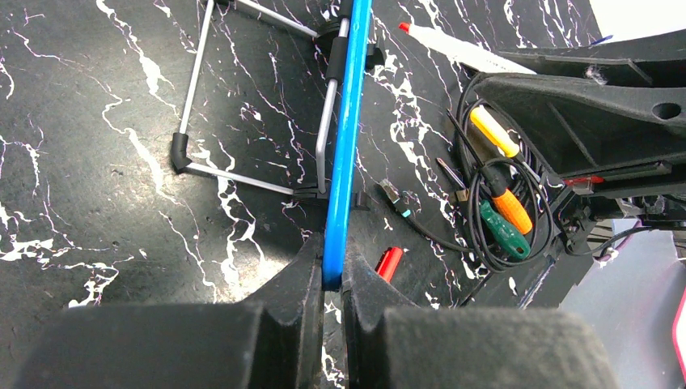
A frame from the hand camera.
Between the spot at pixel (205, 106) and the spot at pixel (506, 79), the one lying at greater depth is the spot at pixel (205, 106).
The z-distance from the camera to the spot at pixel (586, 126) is 184 millimeters.
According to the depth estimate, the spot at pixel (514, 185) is 457 millimeters from the camera.
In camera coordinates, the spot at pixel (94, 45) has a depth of 245 millimeters.
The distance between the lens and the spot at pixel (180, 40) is 273 millimeters.
